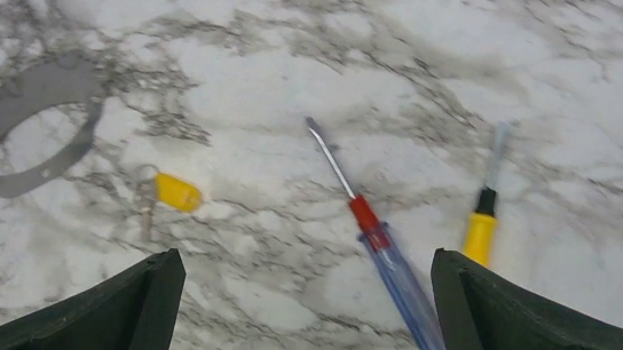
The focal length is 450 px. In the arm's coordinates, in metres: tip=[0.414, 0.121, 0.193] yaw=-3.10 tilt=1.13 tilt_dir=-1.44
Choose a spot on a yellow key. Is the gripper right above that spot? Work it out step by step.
Yellow key: at (180, 195)
Going straight down, the gripper lands at: (366, 292)
Gap right in the image ≈ -0.146 m
Gap up in the image ≈ 0.080 m
Image right, in the arm's axes = (cos(yaw), sin(yaw)) = (cos(-3.10), sin(-3.10)) = (-0.999, -0.042)
Image up, in the arm's axes = (-sin(yaw), cos(yaw)) = (0.042, -0.999)
Move = gap right × image right + gap up × image up = -0.146 × (-0.999, -0.042) + 0.080 × (0.042, -0.999) = (0.149, -0.074) m
Target = tip + move = (0.414, 0.121) + (0.149, -0.074) = (0.563, 0.047) m
Distance to move = √(0.149² + (-0.074)²) = 0.166 m
Lined up (within 0.02 m)? 0.166 ≥ 0.02, so no
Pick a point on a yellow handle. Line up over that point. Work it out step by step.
Yellow handle: at (478, 243)
Going straight down, the gripper lands at: (366, 292)
Gap right in the image ≈ 0.076 m
Gap up in the image ≈ 0.028 m
Image right, in the arm's axes = (cos(yaw), sin(yaw)) = (cos(-3.10), sin(-3.10)) = (-0.999, -0.042)
Image up, in the arm's axes = (-sin(yaw), cos(yaw)) = (0.042, -0.999)
Move = gap right × image right + gap up × image up = 0.076 × (-0.999, -0.042) + 0.028 × (0.042, -0.999) = (-0.075, -0.031) m
Target = tip + move = (0.414, 0.121) + (-0.075, -0.031) = (0.339, 0.090) m
Distance to move = √((-0.075)² + (-0.031)²) = 0.081 m
Lined up already (within 0.02 m)? 0.081 ≥ 0.02, so no
